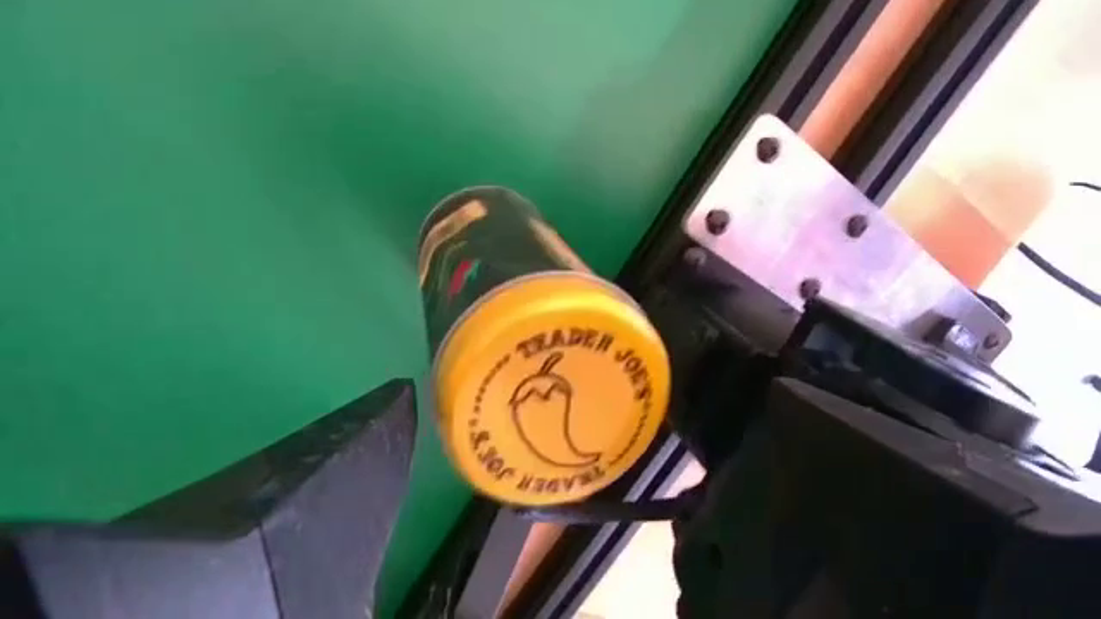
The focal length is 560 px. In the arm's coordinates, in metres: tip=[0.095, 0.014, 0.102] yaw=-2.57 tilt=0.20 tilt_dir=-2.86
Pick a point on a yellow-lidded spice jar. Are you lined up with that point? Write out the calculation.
Yellow-lidded spice jar: pixel (535, 396)
Going straight down, the gripper lands at: (587, 366)
Gap right in the picture ≈ -0.012 m
Gap up in the picture ≈ -0.005 m
Picture right, in the arm's axes = (cos(yaw), sin(yaw)) = (cos(-2.57), sin(-2.57)) = (-0.841, -0.541)
Picture up, in the arm's axes = (-sin(yaw), cos(yaw)) = (0.541, -0.841)
Move = gap right × picture right + gap up × picture up = -0.012 × (-0.841, -0.541) + (-0.005) × (0.541, -0.841) = (0.007, 0.011) m
Target = tip + move = (0.095, 0.014) + (0.007, 0.011) = (0.102, 0.025) m
Length of the move = √(0.007² + 0.011²) = 0.013 m
Lined up (within 0.02 m)? 0.013 < 0.02, so yes
